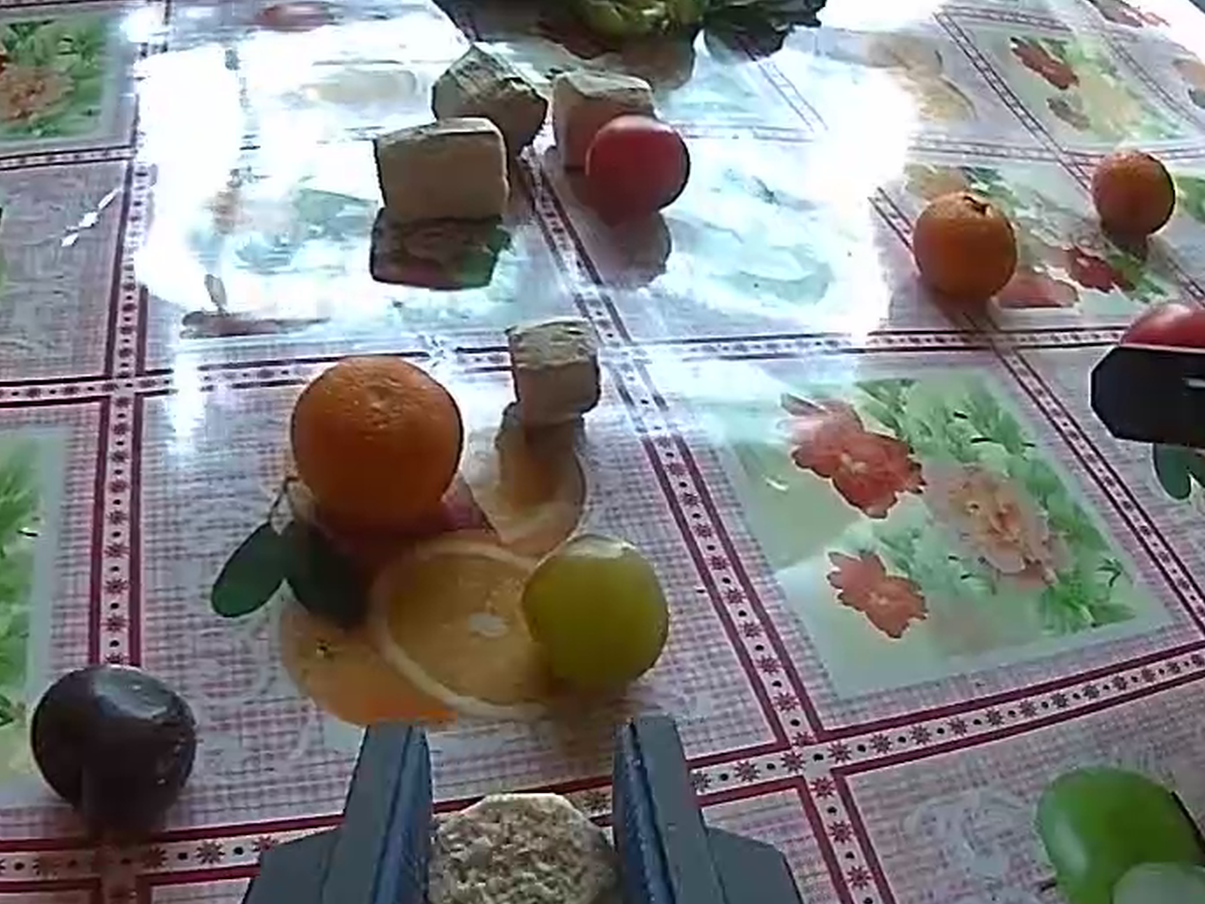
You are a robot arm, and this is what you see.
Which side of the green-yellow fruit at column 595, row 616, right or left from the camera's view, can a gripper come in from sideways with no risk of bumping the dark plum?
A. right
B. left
A.
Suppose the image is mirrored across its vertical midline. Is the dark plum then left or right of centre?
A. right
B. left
A.
